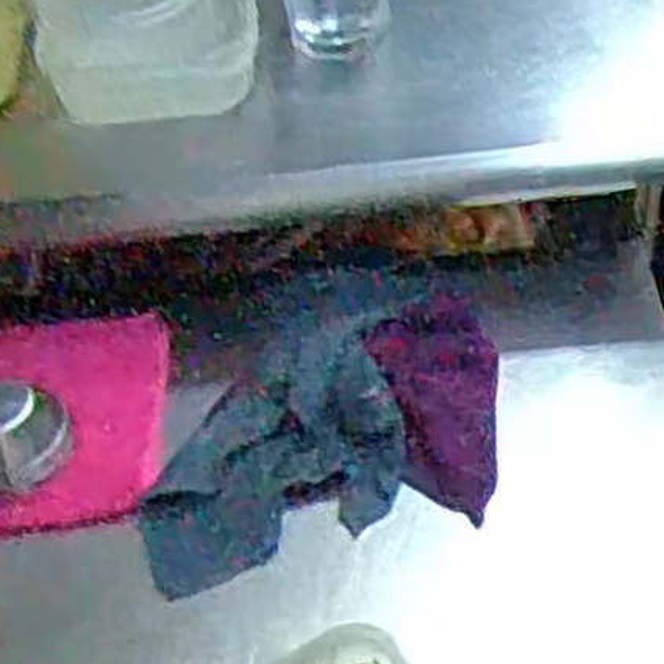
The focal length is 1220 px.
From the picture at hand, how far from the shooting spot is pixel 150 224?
2.311ft

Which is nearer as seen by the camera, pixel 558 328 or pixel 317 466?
pixel 317 466

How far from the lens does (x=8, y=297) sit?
2.364ft

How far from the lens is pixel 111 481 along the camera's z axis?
2.224 ft

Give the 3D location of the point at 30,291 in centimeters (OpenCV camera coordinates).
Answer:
(-17.3, -2.3, 71.9)

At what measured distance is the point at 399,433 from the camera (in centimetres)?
67.8

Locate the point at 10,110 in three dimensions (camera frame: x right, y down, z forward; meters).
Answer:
(-0.183, -0.127, 0.718)

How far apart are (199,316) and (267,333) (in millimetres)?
43

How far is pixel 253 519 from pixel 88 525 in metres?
0.089

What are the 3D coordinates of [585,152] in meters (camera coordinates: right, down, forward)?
(0.147, -0.105, 0.701)

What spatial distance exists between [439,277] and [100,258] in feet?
0.669

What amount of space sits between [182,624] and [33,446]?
129 mm

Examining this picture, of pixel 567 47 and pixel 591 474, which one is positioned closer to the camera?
pixel 591 474

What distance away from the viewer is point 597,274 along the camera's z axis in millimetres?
796

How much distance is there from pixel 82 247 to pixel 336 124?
0.166 m

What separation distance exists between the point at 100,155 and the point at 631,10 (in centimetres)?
35.8

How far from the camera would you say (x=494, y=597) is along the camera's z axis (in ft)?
2.052

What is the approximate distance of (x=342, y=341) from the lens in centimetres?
70.0

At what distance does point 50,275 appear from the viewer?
2.351 ft

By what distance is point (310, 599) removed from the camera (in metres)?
0.630
